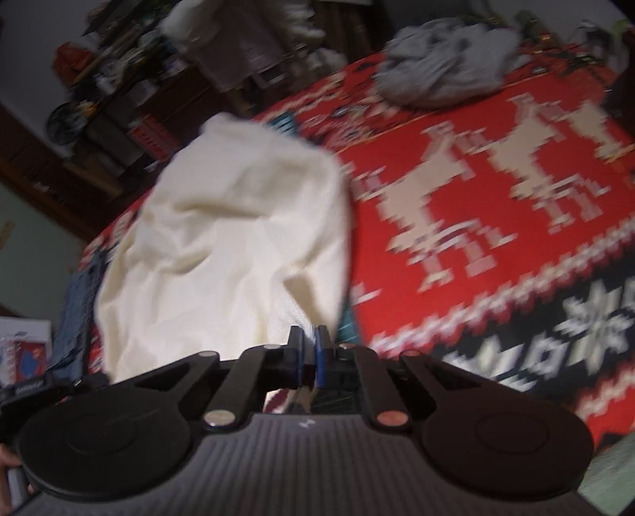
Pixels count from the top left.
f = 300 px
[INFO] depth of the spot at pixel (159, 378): 6.8cm
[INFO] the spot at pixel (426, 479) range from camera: 3.7cm
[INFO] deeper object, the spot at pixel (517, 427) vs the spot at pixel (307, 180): the spot at pixel (307, 180)
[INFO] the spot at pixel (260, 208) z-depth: 26.9cm
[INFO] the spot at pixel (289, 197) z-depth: 26.7cm
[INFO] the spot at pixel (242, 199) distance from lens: 26.6cm
